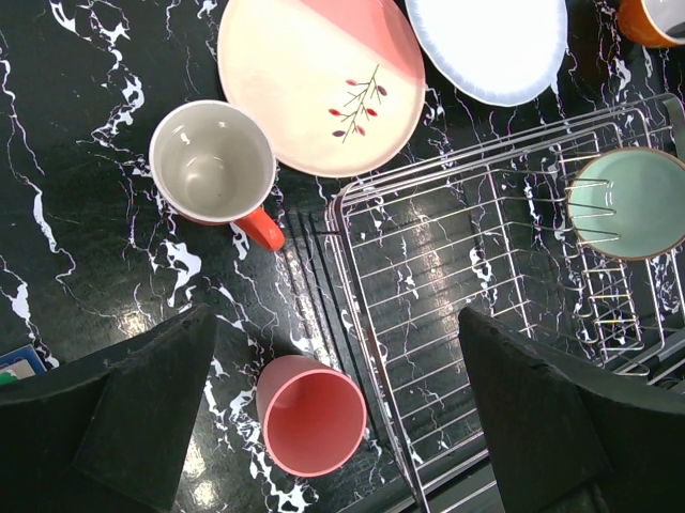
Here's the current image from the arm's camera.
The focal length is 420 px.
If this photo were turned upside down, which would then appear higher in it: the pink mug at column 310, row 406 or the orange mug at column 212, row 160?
The pink mug.
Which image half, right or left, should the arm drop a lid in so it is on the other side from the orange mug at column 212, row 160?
Right.
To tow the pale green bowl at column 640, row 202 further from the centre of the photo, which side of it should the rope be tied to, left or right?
Right.
